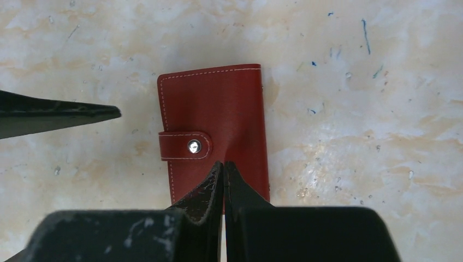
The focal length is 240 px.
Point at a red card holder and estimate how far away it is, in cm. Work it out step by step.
Pixel: (211, 99)
Edge pixels: (159, 139), (264, 131)
Size in the image = sqrt((264 - 159)**2 + (139 - 131)**2) = 105 px
Actual size ~ 7.7 cm
Depth = focal length * actual size / size in the image = 240 * 7.7 / 105 = 17.6 cm
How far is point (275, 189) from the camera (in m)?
0.18
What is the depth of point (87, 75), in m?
0.20
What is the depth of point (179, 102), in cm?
16.9
